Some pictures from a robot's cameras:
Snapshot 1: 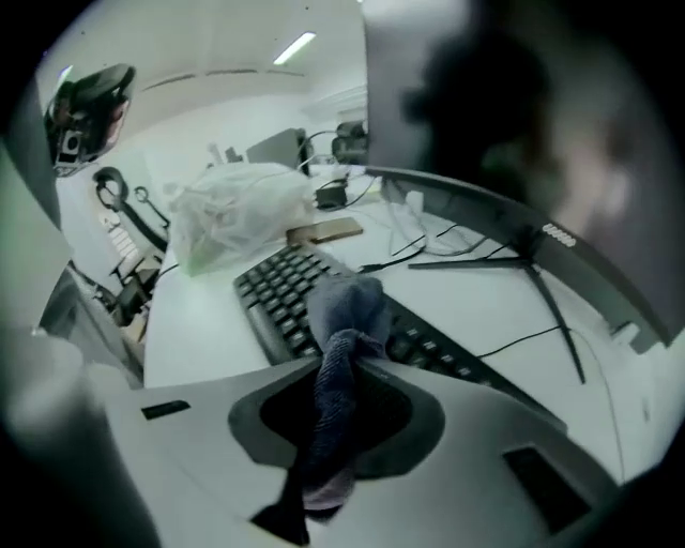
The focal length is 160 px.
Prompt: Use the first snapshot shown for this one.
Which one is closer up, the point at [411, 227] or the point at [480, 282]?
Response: the point at [480, 282]

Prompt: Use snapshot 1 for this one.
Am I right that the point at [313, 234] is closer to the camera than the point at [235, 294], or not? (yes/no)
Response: no

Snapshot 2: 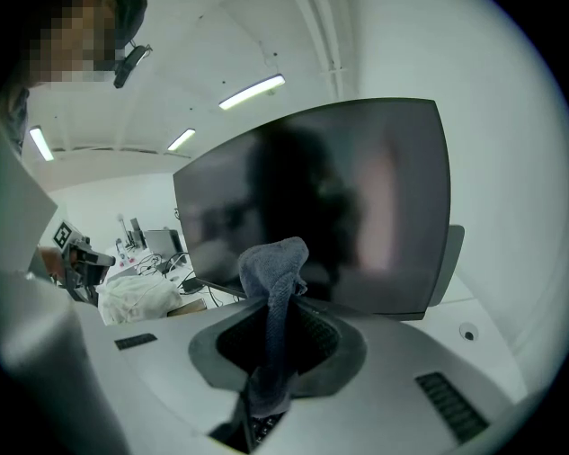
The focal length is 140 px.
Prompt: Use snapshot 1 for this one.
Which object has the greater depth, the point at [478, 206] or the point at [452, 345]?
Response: the point at [478, 206]

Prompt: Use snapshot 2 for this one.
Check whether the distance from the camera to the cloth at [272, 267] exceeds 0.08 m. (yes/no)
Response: yes

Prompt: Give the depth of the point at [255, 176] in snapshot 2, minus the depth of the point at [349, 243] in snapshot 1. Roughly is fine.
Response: -0.08 m

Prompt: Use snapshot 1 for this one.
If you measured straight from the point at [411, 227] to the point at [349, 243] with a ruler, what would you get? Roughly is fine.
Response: 0.14 m

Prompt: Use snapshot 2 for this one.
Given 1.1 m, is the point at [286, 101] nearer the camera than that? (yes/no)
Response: no

